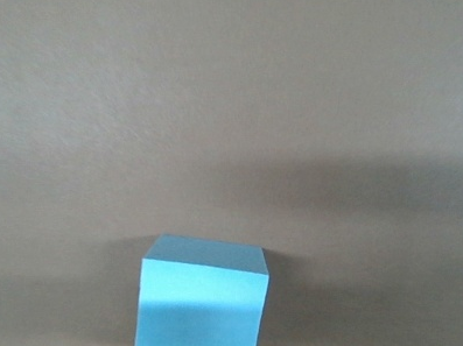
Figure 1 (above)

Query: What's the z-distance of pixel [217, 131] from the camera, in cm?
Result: 26.0
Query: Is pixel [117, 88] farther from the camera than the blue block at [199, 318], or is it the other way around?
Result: pixel [117, 88]
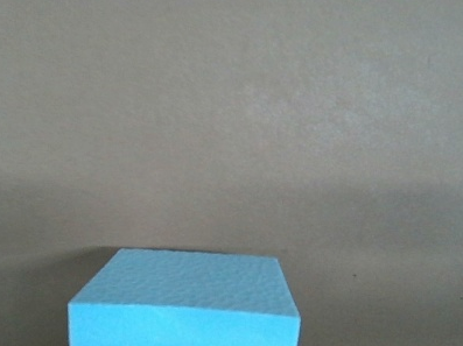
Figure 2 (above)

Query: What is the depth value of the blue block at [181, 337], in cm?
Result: 11.6
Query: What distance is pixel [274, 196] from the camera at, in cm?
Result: 20.3
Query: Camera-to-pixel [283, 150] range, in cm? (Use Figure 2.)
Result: 20.4
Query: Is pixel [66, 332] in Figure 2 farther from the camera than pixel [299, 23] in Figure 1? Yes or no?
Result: no
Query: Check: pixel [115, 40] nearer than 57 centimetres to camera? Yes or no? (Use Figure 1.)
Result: yes
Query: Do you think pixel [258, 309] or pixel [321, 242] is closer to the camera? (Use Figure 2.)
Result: pixel [258, 309]
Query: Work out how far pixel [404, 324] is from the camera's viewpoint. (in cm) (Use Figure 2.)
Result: 22.2
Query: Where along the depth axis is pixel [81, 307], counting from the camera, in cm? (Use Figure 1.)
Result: 26.3
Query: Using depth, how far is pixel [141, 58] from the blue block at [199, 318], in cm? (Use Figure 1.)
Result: 14.7
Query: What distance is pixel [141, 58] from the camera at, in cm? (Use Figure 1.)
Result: 25.8
